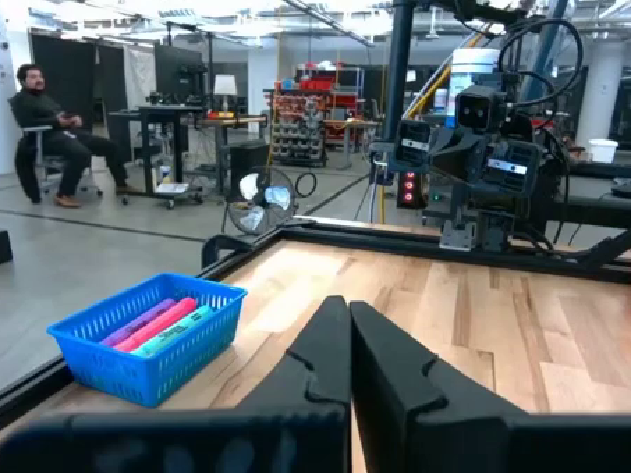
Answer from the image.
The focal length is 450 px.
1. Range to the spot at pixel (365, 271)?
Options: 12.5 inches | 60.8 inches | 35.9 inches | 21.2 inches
21.2 inches
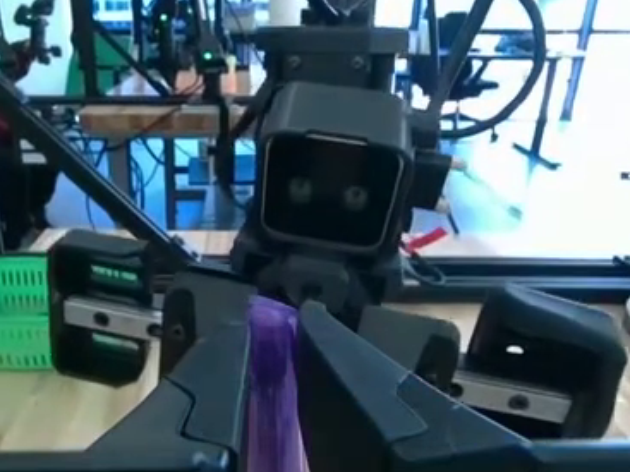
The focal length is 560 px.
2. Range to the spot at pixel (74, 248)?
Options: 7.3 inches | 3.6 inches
7.3 inches
